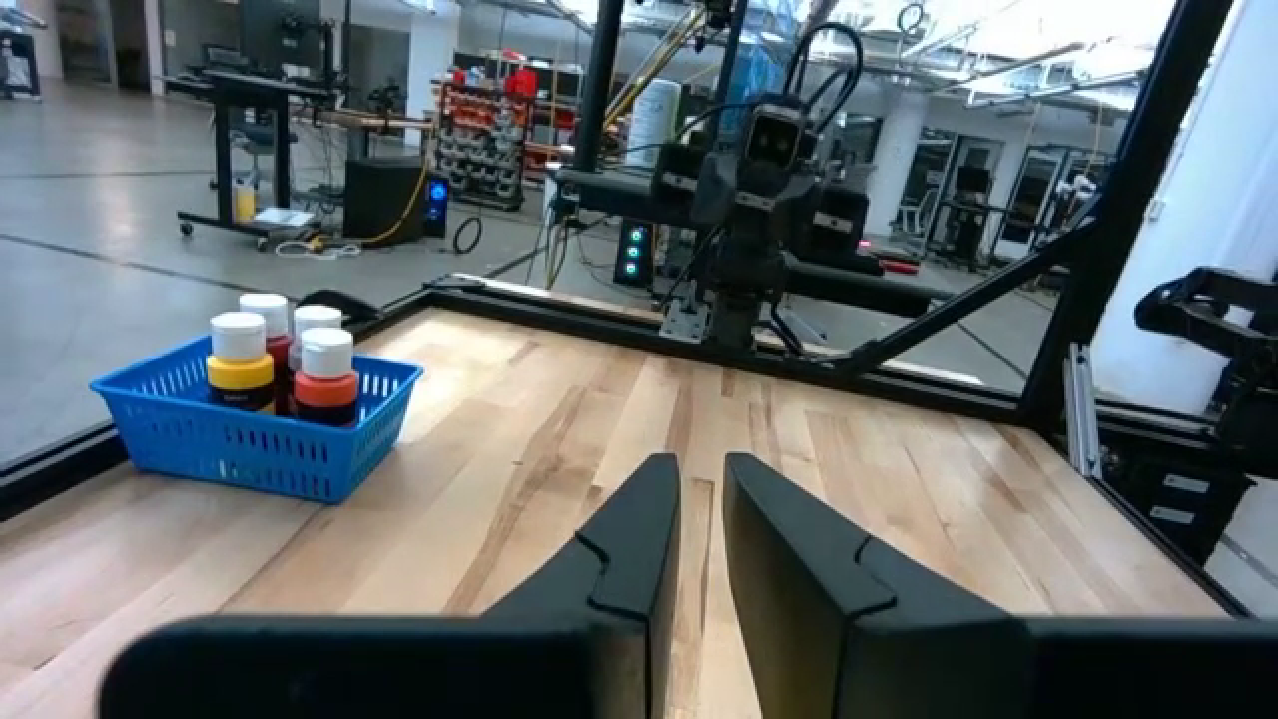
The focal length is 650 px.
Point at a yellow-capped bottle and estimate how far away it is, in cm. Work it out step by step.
Position in the image: (242, 366)
Endpoints: (240, 312), (240, 408)
Apparent size = 408 − 312 = 96 px
Physical size ≈ 5.5 cm
Depth = focal length × physical size / apparent size = 650 × 5.5 / 96 = 37.2 cm
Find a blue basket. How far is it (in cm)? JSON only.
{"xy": [196, 440], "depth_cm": 36.4}
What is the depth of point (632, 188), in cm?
118.9
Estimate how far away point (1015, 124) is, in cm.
469.3
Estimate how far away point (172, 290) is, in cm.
302.1
